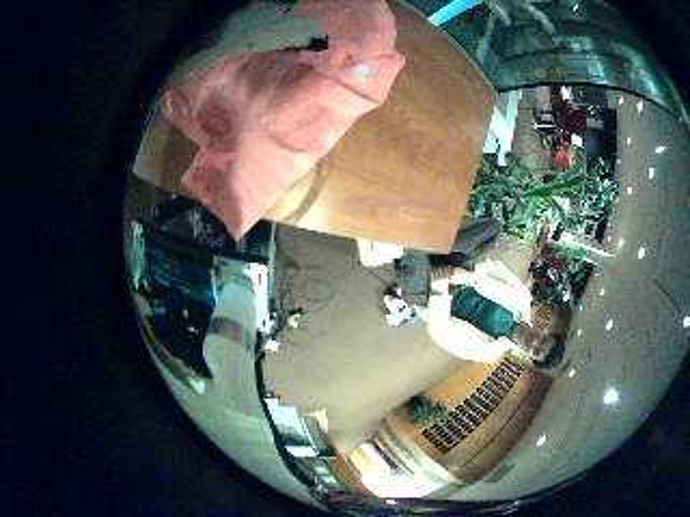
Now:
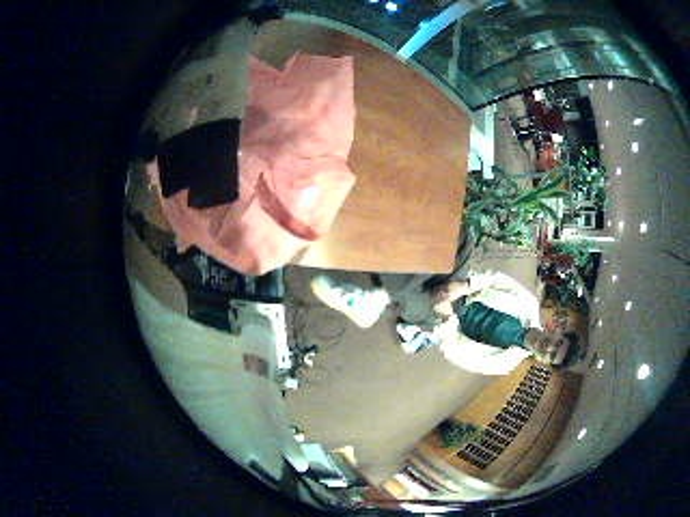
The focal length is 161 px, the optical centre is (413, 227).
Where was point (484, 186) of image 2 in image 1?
[496, 170]
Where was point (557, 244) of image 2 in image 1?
[554, 246]
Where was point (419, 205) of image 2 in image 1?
[426, 177]
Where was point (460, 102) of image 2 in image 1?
[486, 80]
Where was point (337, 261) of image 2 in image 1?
[333, 224]
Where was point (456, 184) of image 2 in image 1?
[468, 163]
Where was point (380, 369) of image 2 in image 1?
[363, 337]
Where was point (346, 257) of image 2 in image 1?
[342, 220]
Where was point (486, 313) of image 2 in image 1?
[479, 299]
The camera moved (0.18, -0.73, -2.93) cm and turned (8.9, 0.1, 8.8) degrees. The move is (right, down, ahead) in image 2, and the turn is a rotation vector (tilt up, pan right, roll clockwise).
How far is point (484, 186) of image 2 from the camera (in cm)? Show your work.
Same point in image 1: (496, 170)
Lens distortion: too large to triangulate
Estimated depth ≈ 83.0 cm
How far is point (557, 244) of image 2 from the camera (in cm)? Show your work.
Same point in image 1: (554, 246)
Lens distortion: too large to triangulate
Estimated depth ≈ 338.8 cm
